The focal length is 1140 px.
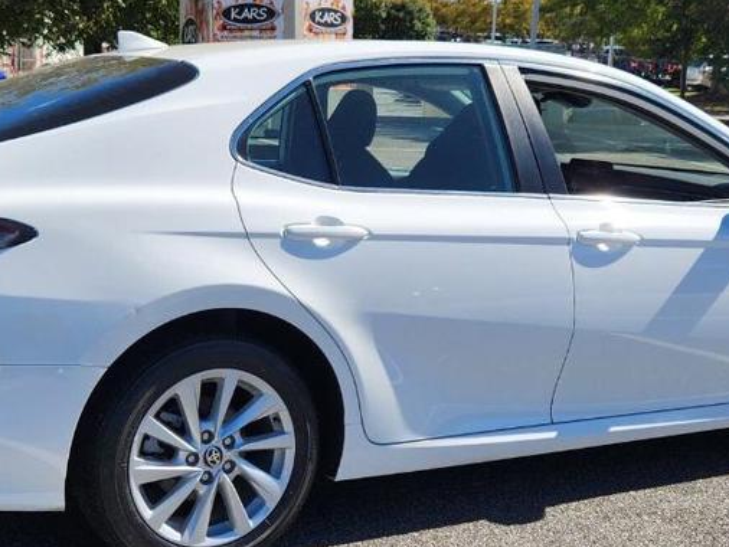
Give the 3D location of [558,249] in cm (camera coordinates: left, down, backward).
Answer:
(-62, -8, -367)

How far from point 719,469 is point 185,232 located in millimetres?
2419

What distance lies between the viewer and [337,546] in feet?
11.9

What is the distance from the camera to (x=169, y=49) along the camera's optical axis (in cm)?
389

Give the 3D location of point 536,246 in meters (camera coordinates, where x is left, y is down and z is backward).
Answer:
(-0.55, -0.09, -3.63)

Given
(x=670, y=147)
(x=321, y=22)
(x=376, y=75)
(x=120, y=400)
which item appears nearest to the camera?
(x=120, y=400)

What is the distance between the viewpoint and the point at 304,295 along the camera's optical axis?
10.7 ft

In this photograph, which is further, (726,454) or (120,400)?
(726,454)

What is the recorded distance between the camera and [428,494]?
408 centimetres

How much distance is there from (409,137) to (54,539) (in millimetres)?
1721

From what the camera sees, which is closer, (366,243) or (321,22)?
(366,243)

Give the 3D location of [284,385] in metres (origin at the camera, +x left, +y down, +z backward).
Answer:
(0.23, 0.32, -3.29)

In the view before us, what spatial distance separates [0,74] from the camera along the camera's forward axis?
3653 centimetres

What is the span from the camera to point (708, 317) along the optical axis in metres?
3.97

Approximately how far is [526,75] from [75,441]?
6.27ft

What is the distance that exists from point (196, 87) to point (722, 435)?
2.79m

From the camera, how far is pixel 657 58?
43.3 metres

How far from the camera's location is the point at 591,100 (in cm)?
401

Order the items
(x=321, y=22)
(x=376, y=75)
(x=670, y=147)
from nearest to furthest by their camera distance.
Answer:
1. (x=376, y=75)
2. (x=670, y=147)
3. (x=321, y=22)

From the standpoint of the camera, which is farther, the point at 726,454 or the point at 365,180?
the point at 726,454

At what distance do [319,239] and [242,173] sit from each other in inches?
11.5

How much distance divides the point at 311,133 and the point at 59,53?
2075 centimetres

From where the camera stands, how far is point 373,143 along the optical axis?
142 inches
